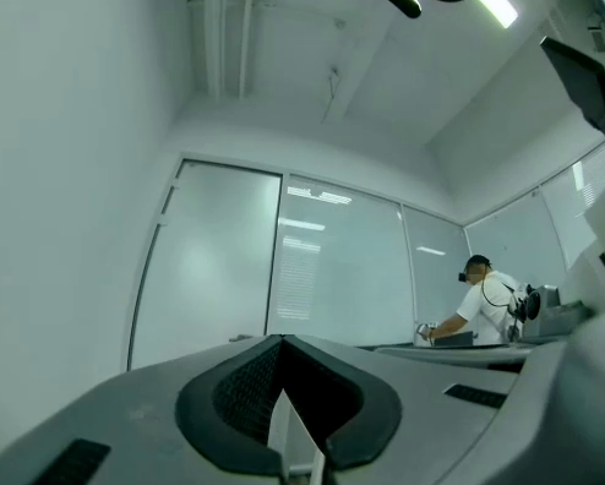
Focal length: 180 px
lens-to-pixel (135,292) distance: 91.4 centimetres
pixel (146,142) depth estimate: 108.6 centimetres
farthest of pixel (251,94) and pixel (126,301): Pixel (251,94)
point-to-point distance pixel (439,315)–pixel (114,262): 284.2 centimetres
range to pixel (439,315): 161.5 centimetres
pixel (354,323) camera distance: 134.0 centimetres
